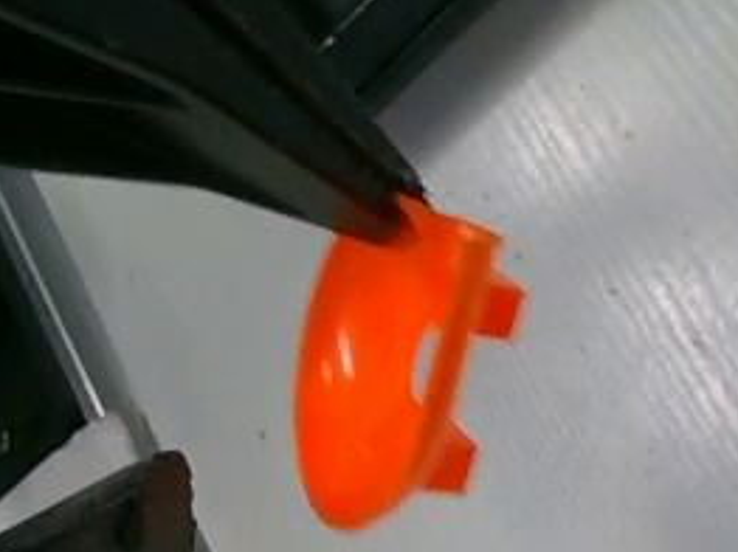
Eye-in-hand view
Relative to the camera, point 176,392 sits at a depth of 42 cm.
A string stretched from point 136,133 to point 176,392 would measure 28 cm.
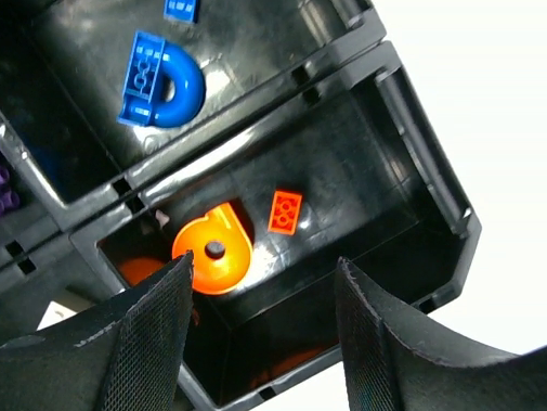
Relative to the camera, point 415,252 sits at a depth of 24 cm.
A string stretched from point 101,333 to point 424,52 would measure 24 cm.
